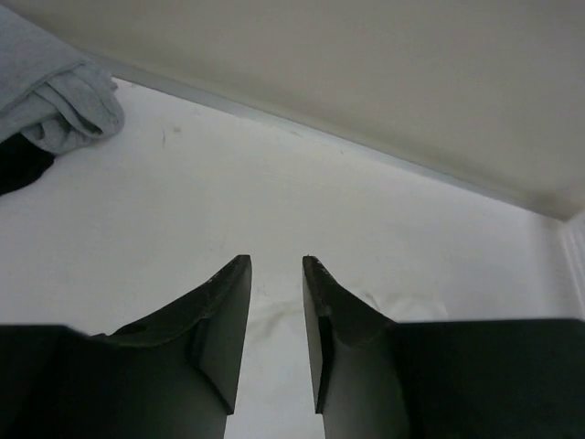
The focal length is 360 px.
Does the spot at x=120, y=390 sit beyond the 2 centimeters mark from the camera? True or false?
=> True
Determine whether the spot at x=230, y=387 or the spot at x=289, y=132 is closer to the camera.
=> The spot at x=230, y=387
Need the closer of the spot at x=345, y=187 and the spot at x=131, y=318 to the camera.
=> The spot at x=131, y=318
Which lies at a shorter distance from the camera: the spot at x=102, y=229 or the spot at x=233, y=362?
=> The spot at x=233, y=362
